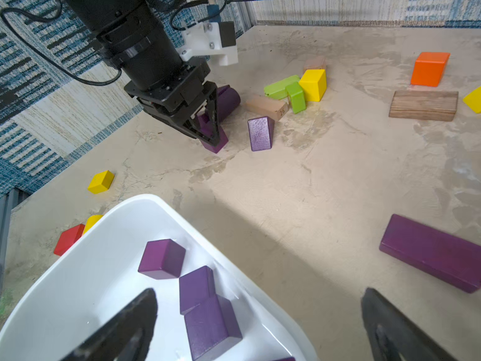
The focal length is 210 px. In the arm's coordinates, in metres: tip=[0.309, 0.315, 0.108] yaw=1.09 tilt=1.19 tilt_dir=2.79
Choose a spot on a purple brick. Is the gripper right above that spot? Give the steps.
Purple brick: at (440, 253)
Where the gripper would land: (275, 316)
Gap right in the picture ≈ 0.112 m
Gap up in the picture ≈ 0.041 m
Picture right, in the arm's axes = (cos(yaw), sin(yaw)) = (cos(1.09), sin(1.09)) = (0.462, 0.887)
Picture up, in the arm's axes = (-sin(yaw), cos(yaw)) = (-0.887, 0.462)
Move = gap right · picture right + gap up · picture up = 0.112 · (0.462, 0.887) + 0.041 · (-0.887, 0.462) = (0.015, 0.118) m
Goal = tip + move = (0.309, 0.315) + (0.015, 0.118) = (0.324, 0.433) m
Length of the move = √(0.015² + 0.118²) = 0.119 m
Lined up (within 0.02 m)? 0.119 ≥ 0.02, so no
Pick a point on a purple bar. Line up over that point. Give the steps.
Purple bar: at (196, 283)
Where the gripper would land: (275, 316)
Gap right in the picture ≈ -0.085 m
Gap up in the picture ≈ 0.037 m
Picture right, in the arm's axes = (cos(yaw), sin(yaw)) = (cos(1.09), sin(1.09)) = (0.462, 0.887)
Picture up, in the arm's axes = (-sin(yaw), cos(yaw)) = (-0.887, 0.462)
Move = gap right · picture right + gap up · picture up = -0.085 · (0.462, 0.887) + 0.037 · (-0.887, 0.462) = (-0.072, -0.058) m
Goal = tip + move = (0.309, 0.315) + (-0.072, -0.058) = (0.237, 0.257) m
Length of the move = √((-0.072)² + (-0.058)²) = 0.092 m
Lined up before the move (within 0.02 m)? 0.092 ≥ 0.02, so no
